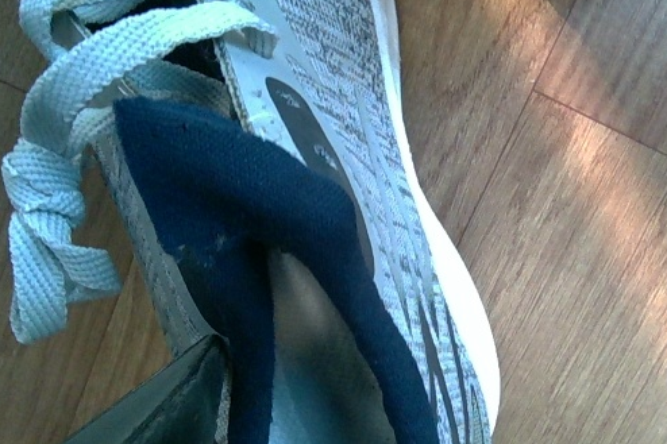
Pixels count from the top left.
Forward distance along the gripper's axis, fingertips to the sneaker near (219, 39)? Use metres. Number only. 0.018
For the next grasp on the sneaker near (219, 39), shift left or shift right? left
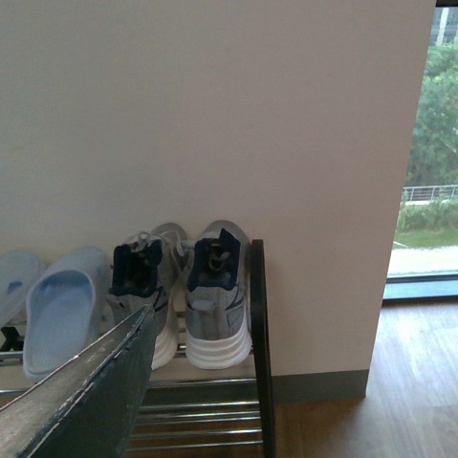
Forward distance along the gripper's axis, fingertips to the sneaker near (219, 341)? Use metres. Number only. 0.275
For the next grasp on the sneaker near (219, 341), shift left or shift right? left
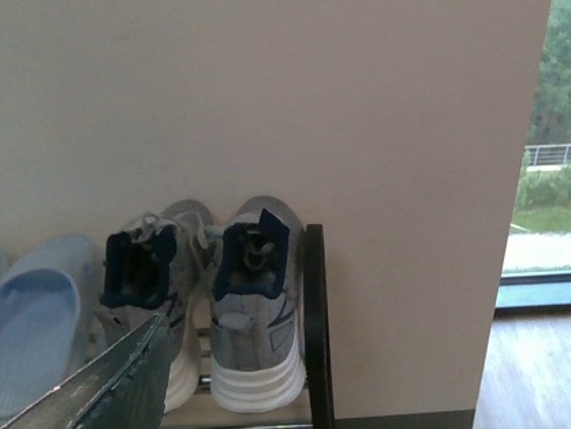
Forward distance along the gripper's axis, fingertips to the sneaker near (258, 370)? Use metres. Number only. 0.272
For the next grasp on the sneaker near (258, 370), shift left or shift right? left
